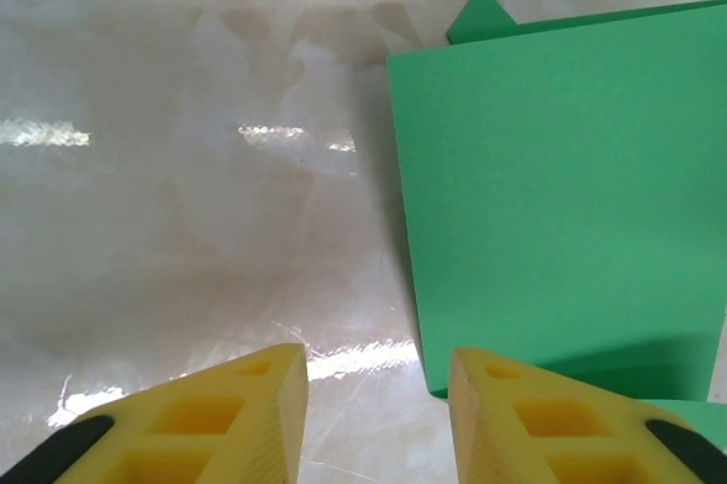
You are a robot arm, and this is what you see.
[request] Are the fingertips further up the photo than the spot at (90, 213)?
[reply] No.
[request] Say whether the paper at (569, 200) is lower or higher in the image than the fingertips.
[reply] Higher.
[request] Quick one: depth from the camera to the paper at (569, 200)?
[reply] ~122 millimetres.
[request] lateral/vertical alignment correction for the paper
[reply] Right by 48 millimetres, then up by 16 millimetres.
